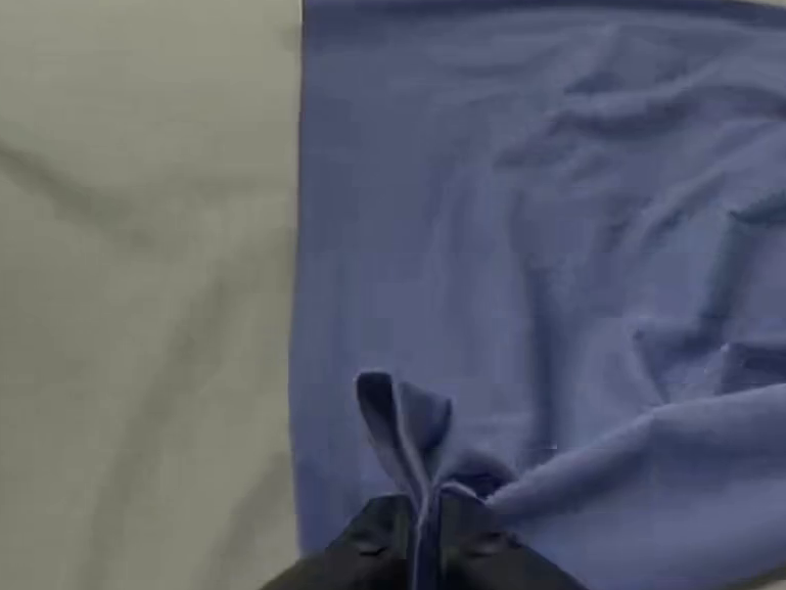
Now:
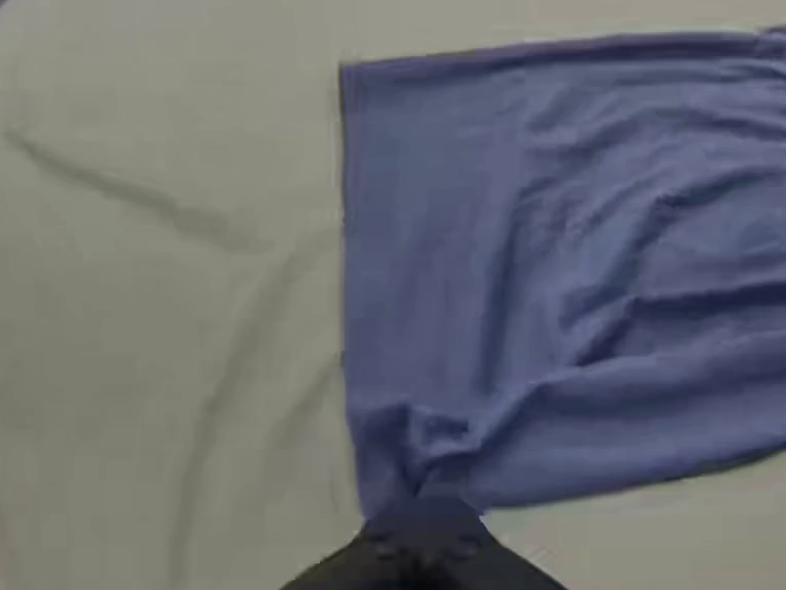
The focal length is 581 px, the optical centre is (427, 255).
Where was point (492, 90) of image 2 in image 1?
[496, 34]
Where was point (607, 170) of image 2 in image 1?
[655, 156]
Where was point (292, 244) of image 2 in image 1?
[213, 235]
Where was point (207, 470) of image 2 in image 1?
out of view
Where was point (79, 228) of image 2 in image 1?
out of view
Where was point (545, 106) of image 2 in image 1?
[567, 62]
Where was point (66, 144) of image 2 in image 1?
out of view
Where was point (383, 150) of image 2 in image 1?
[348, 103]
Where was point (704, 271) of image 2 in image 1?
out of view
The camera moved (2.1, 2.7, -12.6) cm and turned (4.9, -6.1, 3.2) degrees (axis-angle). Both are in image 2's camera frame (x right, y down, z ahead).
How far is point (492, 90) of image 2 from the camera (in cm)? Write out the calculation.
Match in image 1: (496, 34)
Lens distortion: too large to triangulate
Depth by eye ≈ 50.4 cm
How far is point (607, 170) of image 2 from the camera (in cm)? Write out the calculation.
Match in image 1: (655, 156)
Lens distortion: too large to triangulate
Depth by eye ≈ 41.9 cm
